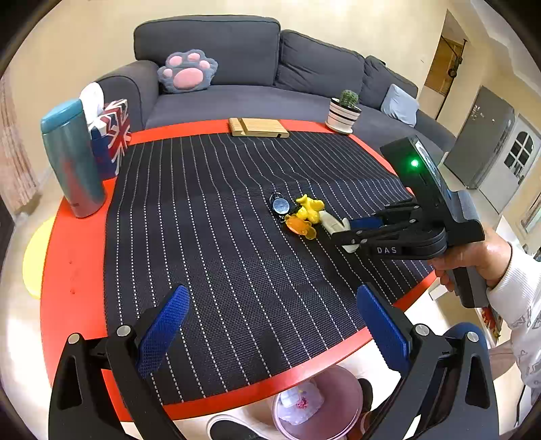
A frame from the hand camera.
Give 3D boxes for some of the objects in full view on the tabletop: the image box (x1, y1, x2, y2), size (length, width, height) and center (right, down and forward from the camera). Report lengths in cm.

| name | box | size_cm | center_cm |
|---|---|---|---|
| black round keychain | [269, 193, 291, 222] | [3.4, 2.4, 1.5] | [1.0, -1.6, 27.2] |

